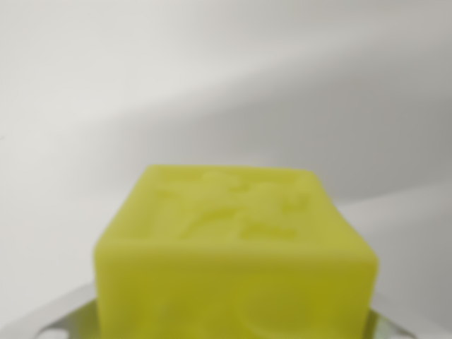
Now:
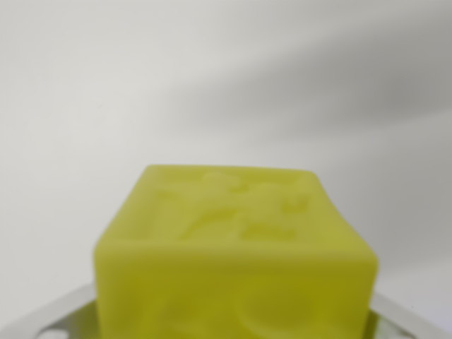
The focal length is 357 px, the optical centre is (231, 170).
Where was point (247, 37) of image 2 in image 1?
[255, 16]
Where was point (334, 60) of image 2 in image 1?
[409, 58]
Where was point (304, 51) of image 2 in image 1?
[357, 41]
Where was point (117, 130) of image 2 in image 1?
[32, 178]
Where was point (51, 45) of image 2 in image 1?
out of view
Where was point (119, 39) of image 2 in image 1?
[25, 23]
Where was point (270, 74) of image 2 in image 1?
[296, 83]
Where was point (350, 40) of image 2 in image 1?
[440, 23]
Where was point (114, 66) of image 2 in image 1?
[20, 69]
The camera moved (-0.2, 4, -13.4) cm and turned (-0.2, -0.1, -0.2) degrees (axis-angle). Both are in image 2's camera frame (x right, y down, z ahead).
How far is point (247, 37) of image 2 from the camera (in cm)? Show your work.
In image 1: (255, 16)
Lens distortion: small
Without the rotation = (255, 16) rotated by (0.2, 0.1, 0.2) degrees = (256, 15)
Parallax in y = 15 - 37 = -22 px
Pixels from centre = 15 - 170 = -155 px
Depth = (focal length * move down - pixels from centre * move ahead) / parallax = (357 * 4 - (-155) * (-13.4)) / (-22) = (1428 - 2077) / (-22) = -649 / (-22) = 29.5 cm
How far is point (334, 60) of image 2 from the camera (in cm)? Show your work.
In image 1: (409, 58)
Lens distortion: small
Without the rotation = (409, 58) rotated by (0.2, 0.1, 0.2) degrees = (410, 57)
Parallax in x = 410 - 334 = 76 px
Pixels from centre = 410 - 231 = 179 px
Depth = (focal length * move right - pixels from centre * move ahead) / parallax = (357 * (-0.2) - 179 * (-13.4)) / 76 = (-71.4 - (-2398.6)) / 76 = 2327.2 / 76 = 30.6 cm
